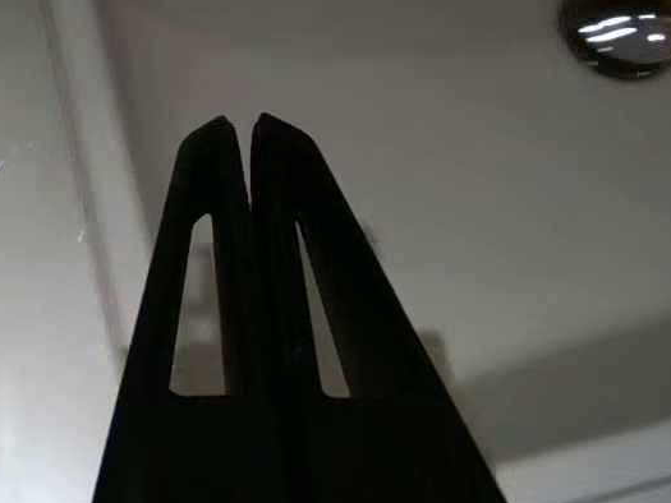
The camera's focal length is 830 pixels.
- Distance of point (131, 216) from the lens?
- The camera is 277 mm from point (131, 216).
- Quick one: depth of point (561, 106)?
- 465 mm, roughly.
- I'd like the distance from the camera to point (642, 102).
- 474 mm, roughly.
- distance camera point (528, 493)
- I'd say 270 mm.
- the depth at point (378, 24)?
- I'd estimate 455 mm.
